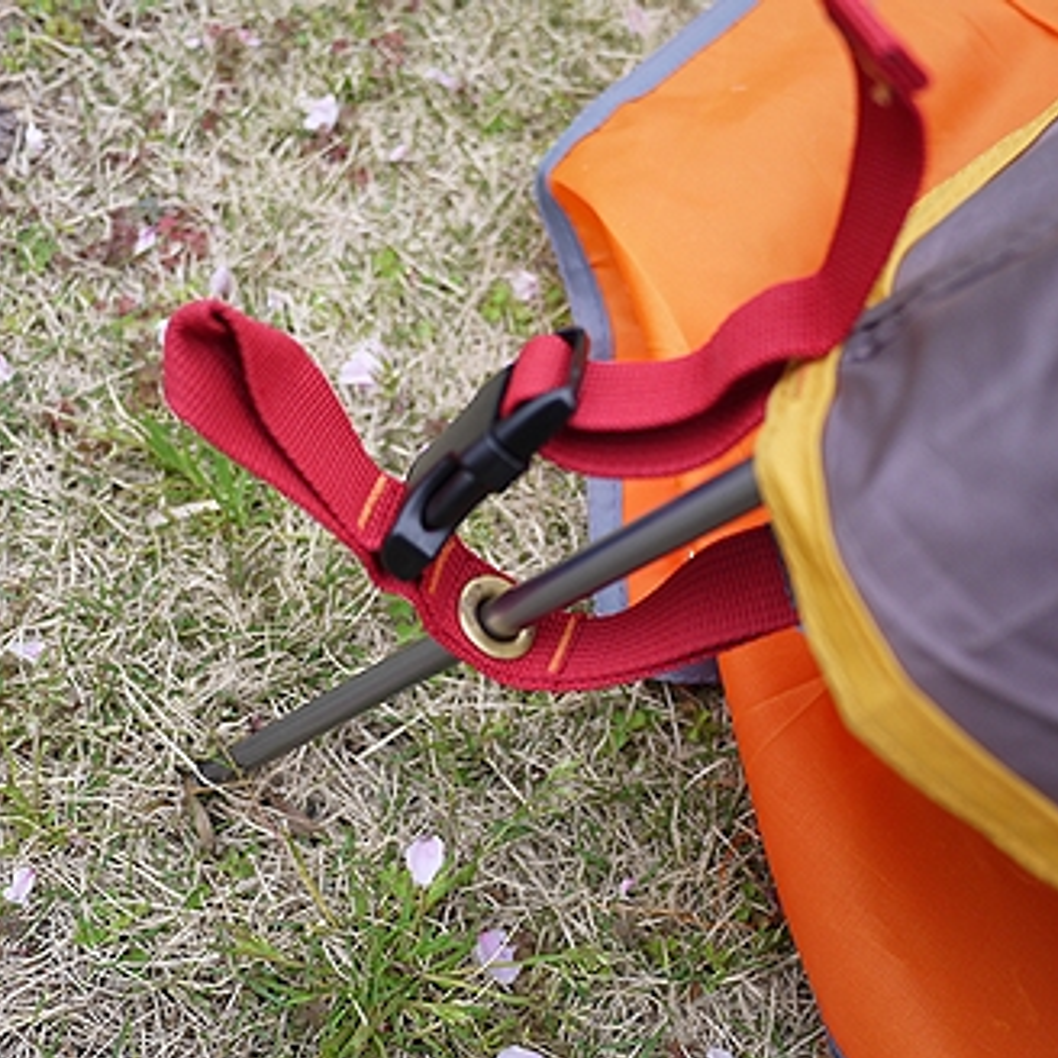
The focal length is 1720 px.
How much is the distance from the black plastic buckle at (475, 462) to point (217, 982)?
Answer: 22 cm.
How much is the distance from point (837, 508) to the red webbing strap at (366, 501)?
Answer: 11 cm.
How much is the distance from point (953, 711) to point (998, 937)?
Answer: 19 cm.
